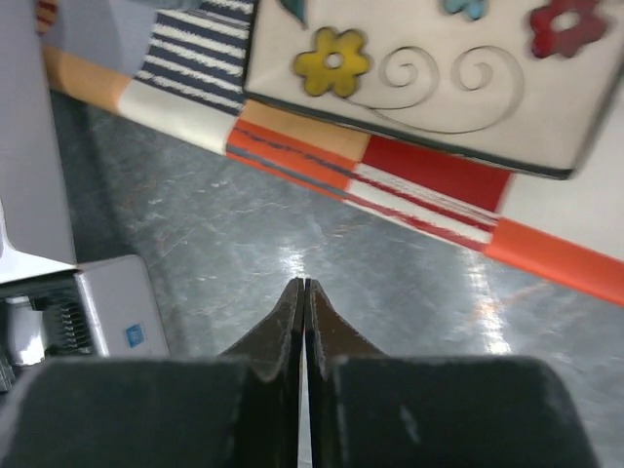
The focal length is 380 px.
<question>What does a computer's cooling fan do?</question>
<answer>It moves air through the computer to carry heat away from its parts.</answer>
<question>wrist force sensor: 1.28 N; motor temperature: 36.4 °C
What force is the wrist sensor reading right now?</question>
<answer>The wrist force sensor reads 1.28 N.</answer>
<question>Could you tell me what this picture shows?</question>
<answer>A dark gripper points down at a grey surface, with a cream flower-decorated item on a colourful striped cloth at the top and a pale grey object at the left.</answer>
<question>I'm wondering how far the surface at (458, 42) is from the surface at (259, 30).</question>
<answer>0.124 m.</answer>
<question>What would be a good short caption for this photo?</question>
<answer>Gripper over a grey surface near a striped cloth</answer>
